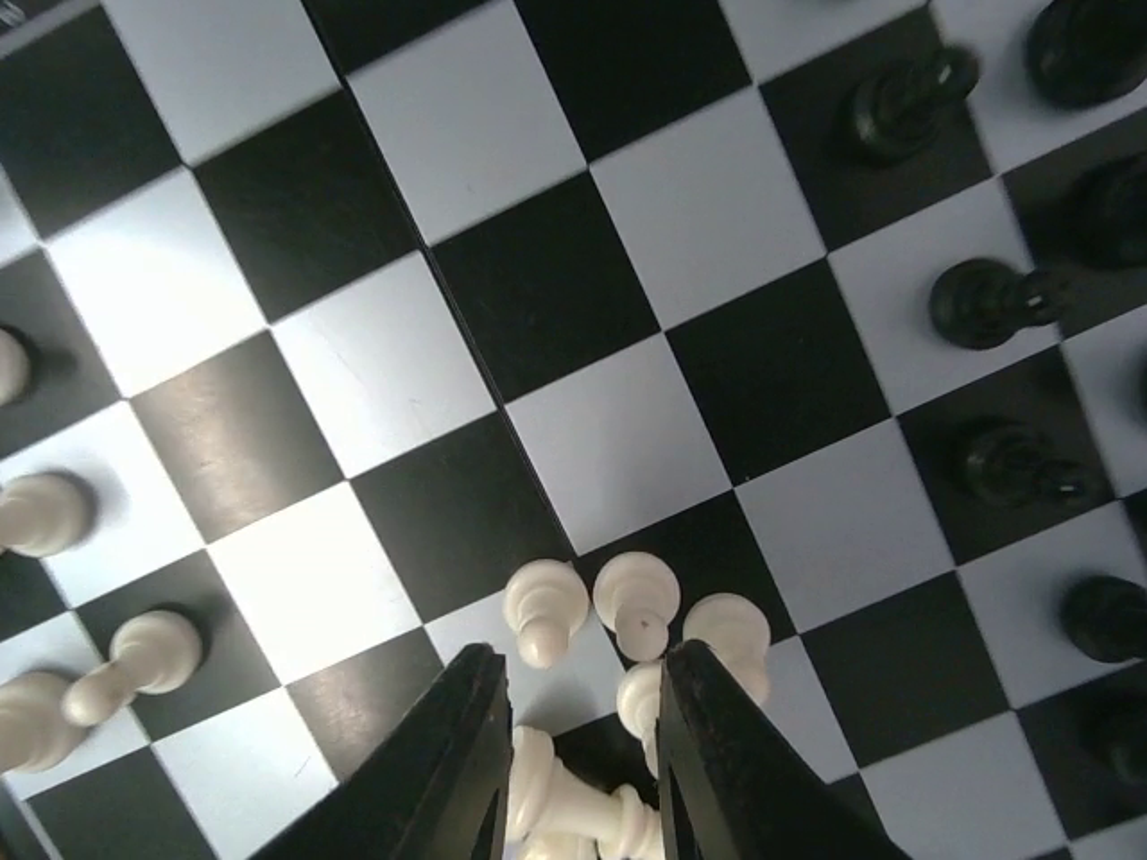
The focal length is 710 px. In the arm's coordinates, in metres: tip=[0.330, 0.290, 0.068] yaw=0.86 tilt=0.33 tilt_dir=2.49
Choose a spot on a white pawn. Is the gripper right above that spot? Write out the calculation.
White pawn: at (156, 649)
Spot straight below the gripper: (587, 589)
Gap right in the picture ~ -0.080 m
Gap up in the picture ~ -0.012 m
Picture right, in the arm's axes = (cos(yaw), sin(yaw)) = (cos(0.86), sin(0.86)) = (0.652, 0.758)
Picture up, in the arm's axes = (-sin(yaw), cos(yaw)) = (-0.758, 0.652)
Move = gap right * picture right + gap up * picture up = -0.080 * (0.652, 0.758) + (-0.012) * (-0.758, 0.652) = (-0.043, -0.068) m
Goal = tip + move = (0.330, 0.290) + (-0.043, -0.068) = (0.287, 0.222) m
Length of the move = sqrt((-0.043)**2 + (-0.068)**2) = 0.080 m
Lined up (within 0.02 m)? 0.080 >= 0.02, so no
